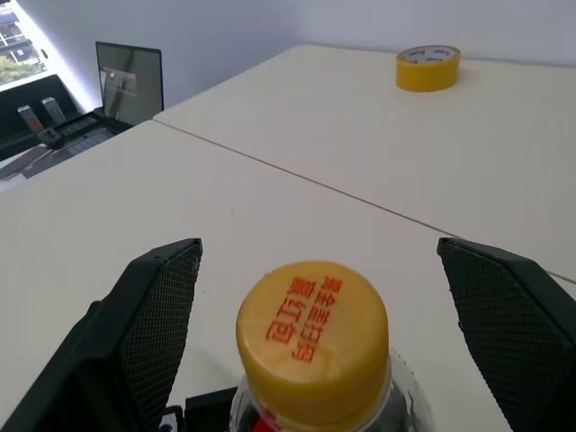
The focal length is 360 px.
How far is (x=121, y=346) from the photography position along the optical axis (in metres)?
0.058

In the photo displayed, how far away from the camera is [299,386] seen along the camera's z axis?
0.218 ft

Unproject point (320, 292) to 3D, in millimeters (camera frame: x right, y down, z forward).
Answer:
(8, 17, 80)

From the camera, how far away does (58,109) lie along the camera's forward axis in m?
1.364

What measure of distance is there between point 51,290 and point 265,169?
0.234 m

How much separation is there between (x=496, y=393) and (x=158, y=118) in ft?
1.944

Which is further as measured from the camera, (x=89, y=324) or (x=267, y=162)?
(x=267, y=162)

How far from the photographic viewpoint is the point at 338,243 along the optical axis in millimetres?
290

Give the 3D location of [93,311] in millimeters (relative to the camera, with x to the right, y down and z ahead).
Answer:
(-35, 18, 64)

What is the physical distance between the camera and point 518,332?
6.9 cm

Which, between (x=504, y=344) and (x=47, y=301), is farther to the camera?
(x=47, y=301)

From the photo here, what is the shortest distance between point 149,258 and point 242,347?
28mm

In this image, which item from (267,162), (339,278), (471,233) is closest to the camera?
(339,278)

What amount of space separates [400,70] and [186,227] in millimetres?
339

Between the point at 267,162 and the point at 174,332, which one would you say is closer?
the point at 174,332

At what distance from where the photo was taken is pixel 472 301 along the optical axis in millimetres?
84

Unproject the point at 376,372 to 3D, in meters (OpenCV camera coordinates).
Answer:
(0.019, 0.032, 0.071)

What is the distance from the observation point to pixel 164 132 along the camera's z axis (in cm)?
52.4

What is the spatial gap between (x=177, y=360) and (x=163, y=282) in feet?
0.061

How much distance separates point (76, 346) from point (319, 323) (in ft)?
0.147

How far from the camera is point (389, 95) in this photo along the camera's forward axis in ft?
1.587

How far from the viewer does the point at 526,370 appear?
0.067m

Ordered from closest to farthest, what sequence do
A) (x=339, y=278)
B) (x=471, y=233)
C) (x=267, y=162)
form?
(x=339, y=278) < (x=471, y=233) < (x=267, y=162)
